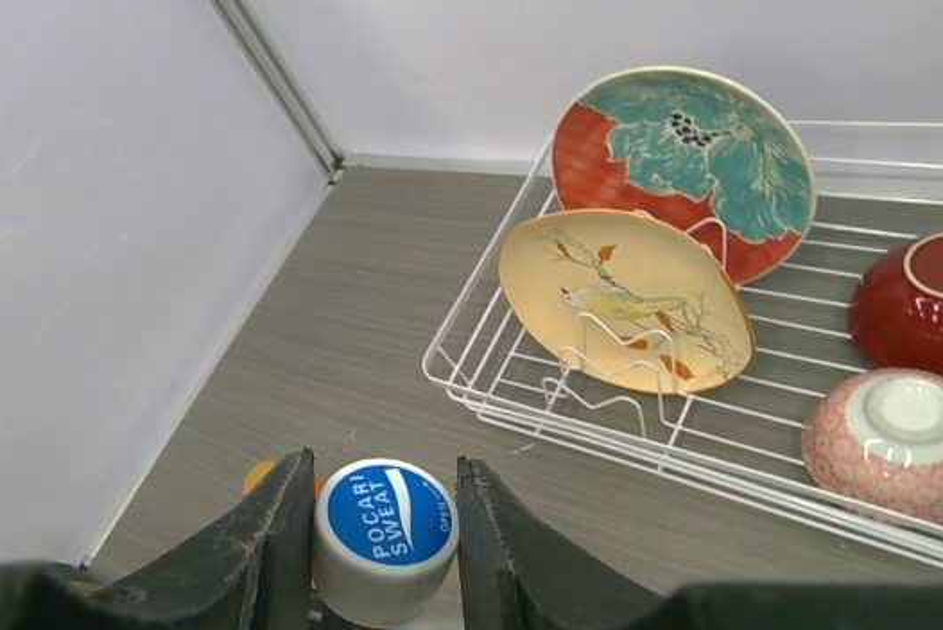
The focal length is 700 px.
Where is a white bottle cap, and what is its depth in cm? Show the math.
Location: (386, 541)
Opposite edges: (386, 460), (386, 625)
Size in the image = 625 - 460 = 165 px
Actual size ≈ 3.2 cm
Distance = focal length * actual size / size in the image = 700 * 3.2 / 165 = 13.6 cm
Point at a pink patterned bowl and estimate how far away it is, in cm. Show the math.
Location: (888, 440)
Opposite edges: (877, 506), (917, 369)
Size in the image = sqrt((917 - 877)^2 + (506 - 369)^2) = 143 px
Actual size ≈ 9.3 cm
Distance = focal length * actual size / size in the image = 700 * 9.3 / 143 = 45.5 cm
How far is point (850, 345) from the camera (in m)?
0.552
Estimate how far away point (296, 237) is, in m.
0.942
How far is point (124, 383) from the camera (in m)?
0.859
